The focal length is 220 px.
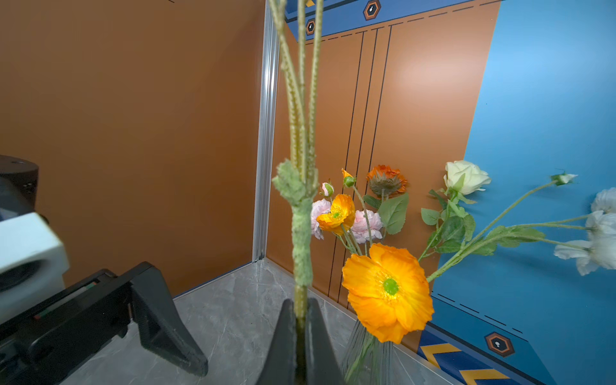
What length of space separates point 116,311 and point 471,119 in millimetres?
612

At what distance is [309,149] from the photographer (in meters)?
0.102

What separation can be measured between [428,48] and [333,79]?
0.812 feet

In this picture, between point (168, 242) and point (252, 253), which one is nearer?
point (168, 242)

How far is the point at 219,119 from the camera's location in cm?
69.1

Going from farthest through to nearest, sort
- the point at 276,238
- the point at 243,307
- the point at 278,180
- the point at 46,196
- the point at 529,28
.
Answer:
the point at 276,238 → the point at 243,307 → the point at 46,196 → the point at 529,28 → the point at 278,180

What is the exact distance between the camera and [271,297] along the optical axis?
674mm

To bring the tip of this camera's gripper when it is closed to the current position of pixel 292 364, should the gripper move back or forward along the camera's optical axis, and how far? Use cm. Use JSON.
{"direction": "back", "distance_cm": 3.2}

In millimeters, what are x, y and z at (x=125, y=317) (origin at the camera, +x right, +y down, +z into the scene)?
(-139, 98, 172)

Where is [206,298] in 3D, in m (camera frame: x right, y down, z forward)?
(-0.281, 0.314, 0.643)

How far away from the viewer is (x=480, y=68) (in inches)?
17.08

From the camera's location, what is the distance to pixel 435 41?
478 millimetres

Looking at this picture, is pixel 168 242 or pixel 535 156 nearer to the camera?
pixel 535 156

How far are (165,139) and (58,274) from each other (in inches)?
21.85

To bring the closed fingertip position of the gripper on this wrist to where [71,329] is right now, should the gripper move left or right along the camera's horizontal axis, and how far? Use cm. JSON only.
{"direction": "left", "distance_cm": 14.0}

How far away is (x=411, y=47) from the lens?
50.8cm

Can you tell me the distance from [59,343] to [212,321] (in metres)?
0.514

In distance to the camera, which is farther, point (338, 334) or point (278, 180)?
point (338, 334)

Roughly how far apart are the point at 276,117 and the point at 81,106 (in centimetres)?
52.1

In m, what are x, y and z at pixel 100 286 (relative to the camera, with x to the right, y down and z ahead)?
(-0.141, 0.066, 0.152)

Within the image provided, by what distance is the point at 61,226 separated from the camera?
1.548ft

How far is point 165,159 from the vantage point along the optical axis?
0.600 m

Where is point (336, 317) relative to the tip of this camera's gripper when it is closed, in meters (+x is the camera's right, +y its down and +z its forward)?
(0.105, 0.306, 0.532)

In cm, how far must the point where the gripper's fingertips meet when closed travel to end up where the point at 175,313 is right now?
11.7

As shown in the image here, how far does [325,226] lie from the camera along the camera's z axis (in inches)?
11.73

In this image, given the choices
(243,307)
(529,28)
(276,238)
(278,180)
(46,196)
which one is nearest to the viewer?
(278,180)

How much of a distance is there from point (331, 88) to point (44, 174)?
69.8 centimetres
